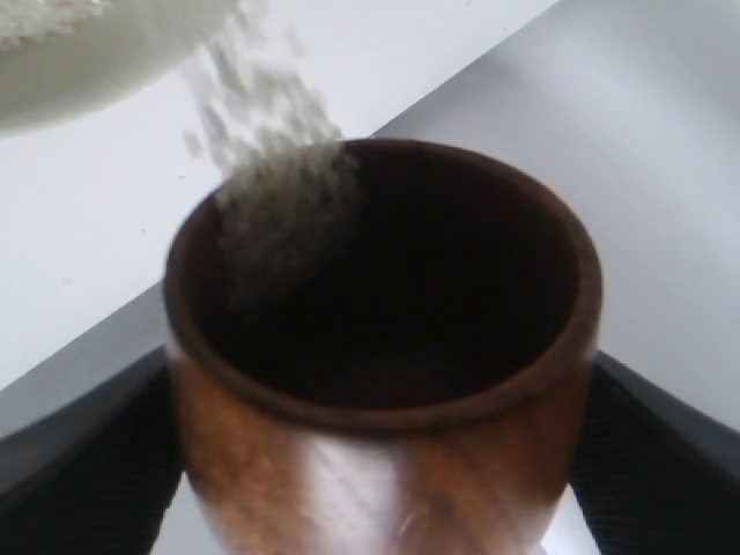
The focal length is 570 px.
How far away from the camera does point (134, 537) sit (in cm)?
9.4

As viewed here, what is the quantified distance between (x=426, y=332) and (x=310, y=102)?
0.753 ft

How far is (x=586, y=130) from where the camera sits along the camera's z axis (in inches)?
18.12

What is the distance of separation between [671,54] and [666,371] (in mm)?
252

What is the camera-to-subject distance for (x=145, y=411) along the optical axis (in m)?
0.10

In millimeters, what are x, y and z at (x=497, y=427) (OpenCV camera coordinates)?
(16, 22, 72)

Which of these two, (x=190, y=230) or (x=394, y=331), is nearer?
(x=190, y=230)

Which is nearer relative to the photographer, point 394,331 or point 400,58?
point 394,331

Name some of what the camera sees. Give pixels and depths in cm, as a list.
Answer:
- wooden cup [382, 346]: 13.3 cm

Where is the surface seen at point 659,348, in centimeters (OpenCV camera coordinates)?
(21.4, 6.9, 42.2)

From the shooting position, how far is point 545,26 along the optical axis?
0.48m

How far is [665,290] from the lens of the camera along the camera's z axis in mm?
431

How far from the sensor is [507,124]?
46.6 cm

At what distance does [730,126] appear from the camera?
0.45 m

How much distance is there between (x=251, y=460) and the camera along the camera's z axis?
7.6 centimetres

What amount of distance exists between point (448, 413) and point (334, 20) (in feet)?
0.81

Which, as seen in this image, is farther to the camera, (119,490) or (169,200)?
(169,200)

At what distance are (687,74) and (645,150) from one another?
7.3 centimetres
